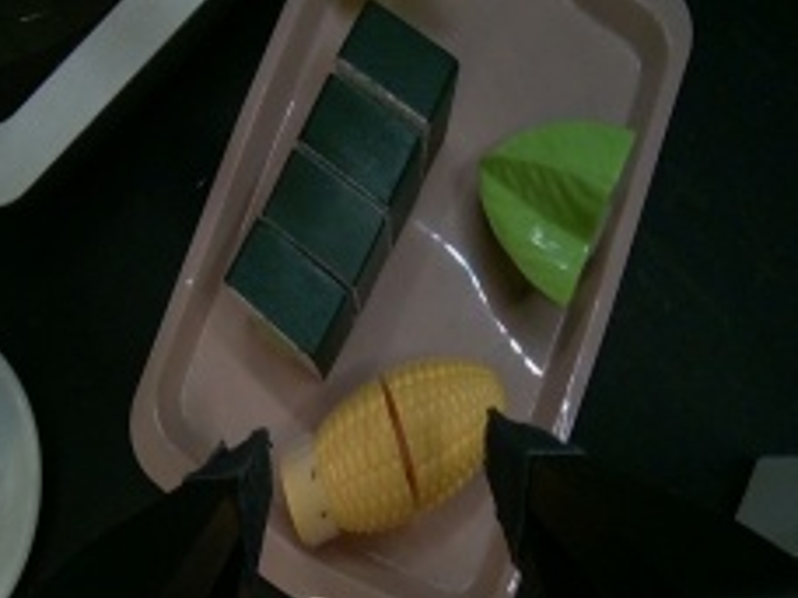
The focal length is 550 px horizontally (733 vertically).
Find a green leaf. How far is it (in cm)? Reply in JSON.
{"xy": [558, 176], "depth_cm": 18.2}
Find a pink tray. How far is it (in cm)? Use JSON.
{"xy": [621, 26], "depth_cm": 21.8}
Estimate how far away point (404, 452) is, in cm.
17.4
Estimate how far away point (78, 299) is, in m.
0.22
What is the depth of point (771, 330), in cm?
20.7
